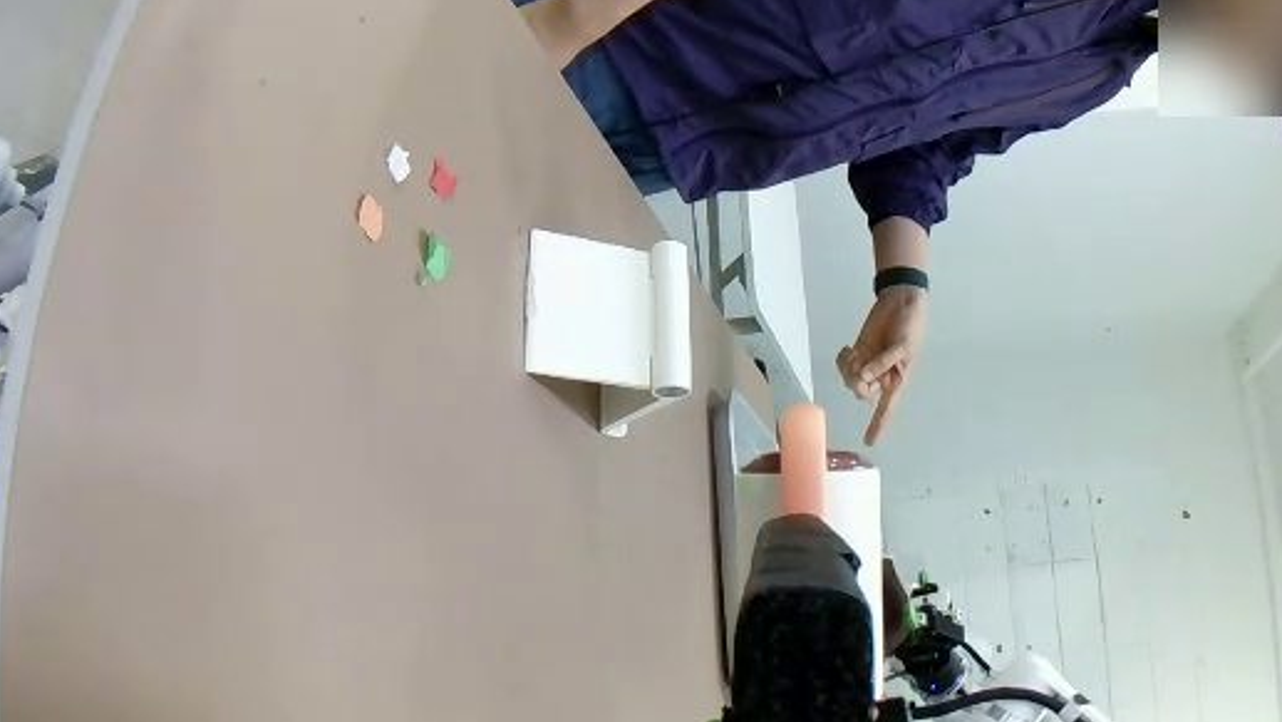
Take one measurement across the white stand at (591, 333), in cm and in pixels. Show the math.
Physical size ~ 10.7 cm
Endpoints: (526, 333), (688, 333)
Size in pixels = 688 - 526 = 162 px
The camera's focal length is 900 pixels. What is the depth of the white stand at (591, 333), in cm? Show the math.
Distance = focal length * physical size / size in pixels = 900 * 10.7 / 162 = 59.4 cm
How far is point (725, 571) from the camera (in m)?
0.991
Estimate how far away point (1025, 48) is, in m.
0.818
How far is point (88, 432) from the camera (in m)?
0.228
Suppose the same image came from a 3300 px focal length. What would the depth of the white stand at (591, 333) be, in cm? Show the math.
Distance = focal length * physical size / size in pixels = 3300 * 10.7 / 162 = 218.0 cm
